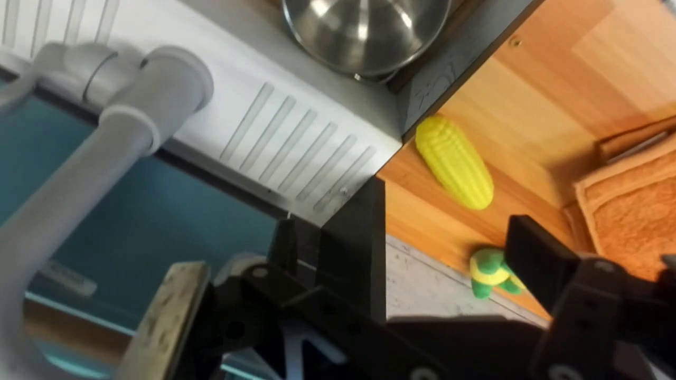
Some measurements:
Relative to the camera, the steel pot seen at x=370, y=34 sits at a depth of 12.0in.
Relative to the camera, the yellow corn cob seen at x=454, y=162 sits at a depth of 10.6in.
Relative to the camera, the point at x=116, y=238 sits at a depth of 8.1in.
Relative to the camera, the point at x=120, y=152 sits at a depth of 7.7in.
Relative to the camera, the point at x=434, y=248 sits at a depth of 14.2in.
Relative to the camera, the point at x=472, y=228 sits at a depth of 13.6in.
